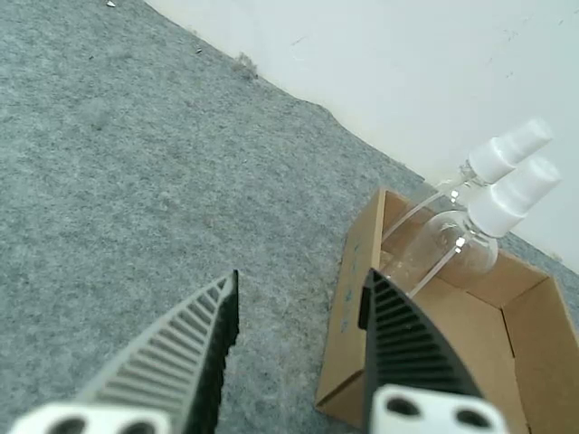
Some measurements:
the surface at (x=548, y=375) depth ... 31.0 centimetres
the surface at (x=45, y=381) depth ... 20.1 centimetres
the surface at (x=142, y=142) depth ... 33.9 centimetres
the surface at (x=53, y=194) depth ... 27.0 centimetres
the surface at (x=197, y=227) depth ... 30.2 centimetres
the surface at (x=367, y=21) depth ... 44.7 centimetres
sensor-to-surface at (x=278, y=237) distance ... 33.0 centimetres
